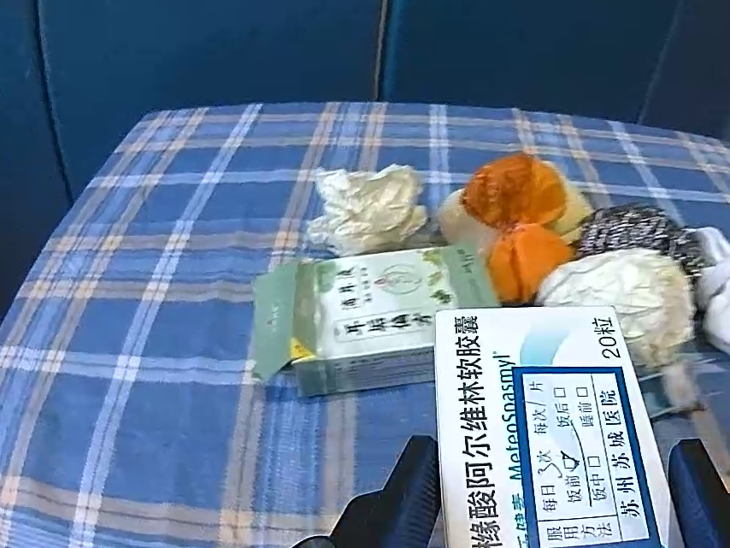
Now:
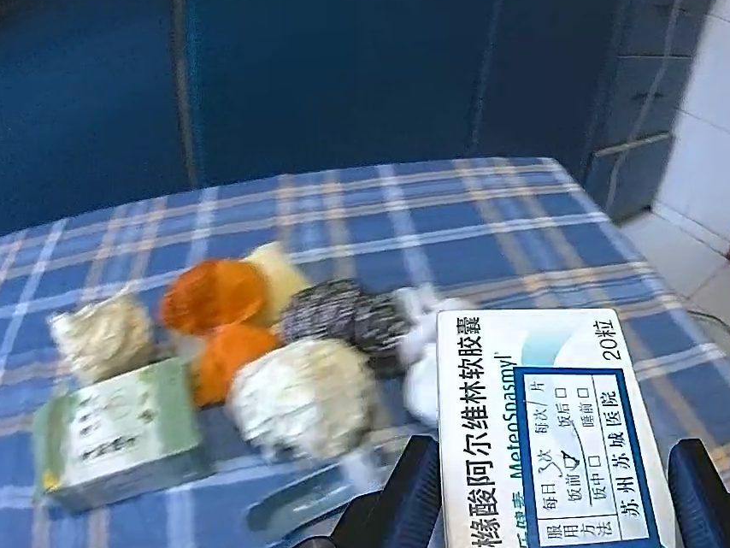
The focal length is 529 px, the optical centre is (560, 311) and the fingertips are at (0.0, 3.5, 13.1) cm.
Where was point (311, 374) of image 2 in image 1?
[657, 280]
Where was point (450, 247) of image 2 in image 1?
[696, 206]
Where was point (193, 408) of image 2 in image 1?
[494, 297]
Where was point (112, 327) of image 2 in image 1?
[401, 196]
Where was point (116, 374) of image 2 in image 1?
[391, 250]
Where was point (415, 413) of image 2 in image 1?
[715, 341]
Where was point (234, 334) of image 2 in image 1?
[534, 235]
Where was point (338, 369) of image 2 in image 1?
[676, 282]
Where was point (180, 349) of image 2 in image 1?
[456, 240]
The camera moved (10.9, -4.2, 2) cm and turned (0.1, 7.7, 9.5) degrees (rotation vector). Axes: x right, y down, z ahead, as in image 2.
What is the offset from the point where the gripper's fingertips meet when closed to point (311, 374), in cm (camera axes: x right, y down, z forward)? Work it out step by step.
Same point in image 1: (657, 280)
Lens distortion: too large to triangulate
Depth ≈ 19.5 cm
Right of the camera ≈ -10.0 cm
Down from the camera ≈ 2.5 cm
From the fingertips = (right, down, depth) - fingertips = (-10.0, 2.5, 19.5) - (0.0, 3.5, 13.1) = (-10.0, -1.0, 6.4) cm
If I closed now, would that point be between the fingertips? no
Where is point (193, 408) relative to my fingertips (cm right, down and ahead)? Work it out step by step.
Same point in image 1: (494, 297)
Lens distortion: too large to triangulate
Depth ≈ 19.5 cm
Right of the camera ≈ -16.7 cm
Down from the camera ≈ 4.4 cm
From the fingertips = (right, down, depth) - fingertips = (-16.7, 4.4, 19.5) - (0.0, 3.5, 13.1) = (-16.7, 0.9, 6.4) cm
If I closed now, would that point be between the fingertips? no
